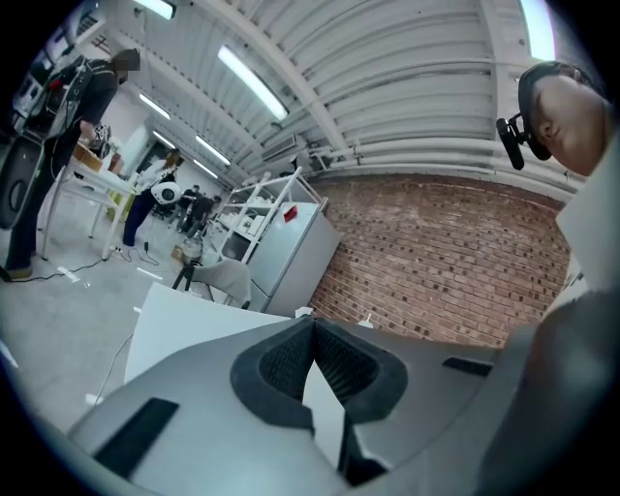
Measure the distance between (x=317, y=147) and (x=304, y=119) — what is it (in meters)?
0.513

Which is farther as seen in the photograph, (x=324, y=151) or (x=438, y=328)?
(x=324, y=151)

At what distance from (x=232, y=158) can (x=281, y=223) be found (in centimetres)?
430.8

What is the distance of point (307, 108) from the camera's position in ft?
4.915

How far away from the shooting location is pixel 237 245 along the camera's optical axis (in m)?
1.982

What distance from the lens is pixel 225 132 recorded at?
281.1 centimetres

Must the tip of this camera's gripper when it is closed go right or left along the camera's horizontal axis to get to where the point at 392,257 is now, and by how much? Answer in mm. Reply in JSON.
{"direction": "right", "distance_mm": 748}

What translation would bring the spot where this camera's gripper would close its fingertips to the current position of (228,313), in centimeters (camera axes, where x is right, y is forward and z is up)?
(-30.9, 34.7, -19.0)

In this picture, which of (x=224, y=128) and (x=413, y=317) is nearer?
(x=413, y=317)

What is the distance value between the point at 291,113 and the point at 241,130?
58.39 inches

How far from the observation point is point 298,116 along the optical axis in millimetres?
1859

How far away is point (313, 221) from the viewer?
1236 mm

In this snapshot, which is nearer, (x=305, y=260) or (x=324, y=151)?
(x=305, y=260)

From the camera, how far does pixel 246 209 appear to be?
2.206 meters

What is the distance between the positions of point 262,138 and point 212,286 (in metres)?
3.131

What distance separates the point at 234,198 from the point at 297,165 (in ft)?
7.331

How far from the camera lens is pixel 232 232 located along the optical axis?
6.953 ft

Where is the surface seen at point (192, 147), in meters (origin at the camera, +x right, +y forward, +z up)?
(-4.195, 3.698, 3.434)

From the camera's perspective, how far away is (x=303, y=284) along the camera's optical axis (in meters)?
1.358

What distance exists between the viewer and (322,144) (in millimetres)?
2260

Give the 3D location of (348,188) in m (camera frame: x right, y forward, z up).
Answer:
(0.526, 2.037, 0.841)

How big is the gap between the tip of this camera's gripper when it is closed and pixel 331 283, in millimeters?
1475

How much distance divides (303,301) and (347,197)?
1.476 meters

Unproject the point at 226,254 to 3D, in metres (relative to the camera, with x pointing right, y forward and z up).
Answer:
(-1.266, 1.977, -0.127)

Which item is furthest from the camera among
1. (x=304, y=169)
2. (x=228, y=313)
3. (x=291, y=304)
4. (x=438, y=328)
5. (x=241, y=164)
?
(x=241, y=164)

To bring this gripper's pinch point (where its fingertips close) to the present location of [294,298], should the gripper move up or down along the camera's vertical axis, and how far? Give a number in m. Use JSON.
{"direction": "down", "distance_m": 0.443}

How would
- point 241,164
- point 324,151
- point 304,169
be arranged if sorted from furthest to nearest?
point 241,164, point 304,169, point 324,151
